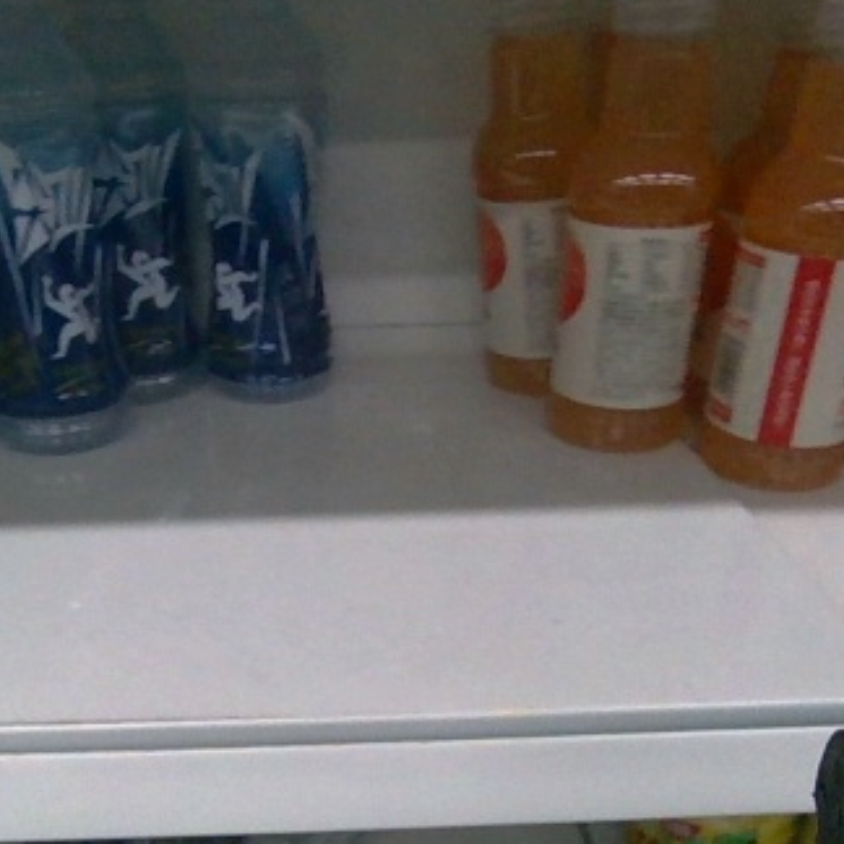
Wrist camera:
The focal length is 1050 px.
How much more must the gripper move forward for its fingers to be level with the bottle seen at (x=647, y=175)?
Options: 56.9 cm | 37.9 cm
37.9 cm
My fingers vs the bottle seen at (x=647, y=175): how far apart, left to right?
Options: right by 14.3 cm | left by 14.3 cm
right by 14.3 cm
